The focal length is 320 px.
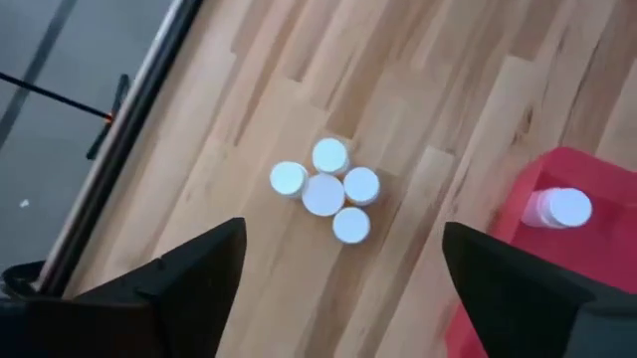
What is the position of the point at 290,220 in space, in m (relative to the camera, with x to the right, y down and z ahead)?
(-0.039, 0.048, 0.408)

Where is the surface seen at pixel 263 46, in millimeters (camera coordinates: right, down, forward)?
(-79, -185, 438)

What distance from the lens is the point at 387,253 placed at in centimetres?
38.8

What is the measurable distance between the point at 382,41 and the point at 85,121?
150.6 centimetres

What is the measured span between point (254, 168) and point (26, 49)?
1757mm

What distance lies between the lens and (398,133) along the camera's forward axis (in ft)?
1.318

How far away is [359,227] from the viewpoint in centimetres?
32.7

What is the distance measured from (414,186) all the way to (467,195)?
0.204 feet

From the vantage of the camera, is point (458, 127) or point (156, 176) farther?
point (156, 176)

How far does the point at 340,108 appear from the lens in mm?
415

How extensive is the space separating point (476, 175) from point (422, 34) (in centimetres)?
19.2

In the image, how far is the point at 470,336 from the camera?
12.84 inches

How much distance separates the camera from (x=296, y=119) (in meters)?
0.421

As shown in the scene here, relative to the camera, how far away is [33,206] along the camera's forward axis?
141.1 cm

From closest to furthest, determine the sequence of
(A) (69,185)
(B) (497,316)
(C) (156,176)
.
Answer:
(B) (497,316) → (C) (156,176) → (A) (69,185)

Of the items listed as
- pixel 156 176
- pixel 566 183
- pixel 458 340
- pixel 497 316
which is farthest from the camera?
pixel 156 176

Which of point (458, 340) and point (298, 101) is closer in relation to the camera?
point (458, 340)

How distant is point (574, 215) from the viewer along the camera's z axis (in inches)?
11.75

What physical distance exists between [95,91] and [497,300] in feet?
5.665

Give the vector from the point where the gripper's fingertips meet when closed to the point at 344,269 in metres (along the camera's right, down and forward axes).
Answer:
(0.019, 0.088, 0.283)

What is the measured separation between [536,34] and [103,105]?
157.3cm

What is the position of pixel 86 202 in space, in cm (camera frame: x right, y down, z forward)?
(-31.7, 2.8, 43.1)

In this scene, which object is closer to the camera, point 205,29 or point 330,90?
point 330,90

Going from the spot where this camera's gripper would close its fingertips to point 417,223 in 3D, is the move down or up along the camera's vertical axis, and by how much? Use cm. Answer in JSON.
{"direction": "down", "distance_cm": 3.1}

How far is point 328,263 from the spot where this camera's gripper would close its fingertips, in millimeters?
297

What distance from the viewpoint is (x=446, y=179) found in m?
0.388

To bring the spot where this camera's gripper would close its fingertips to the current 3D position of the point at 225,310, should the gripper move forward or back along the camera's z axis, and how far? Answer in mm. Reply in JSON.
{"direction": "back", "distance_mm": 18}
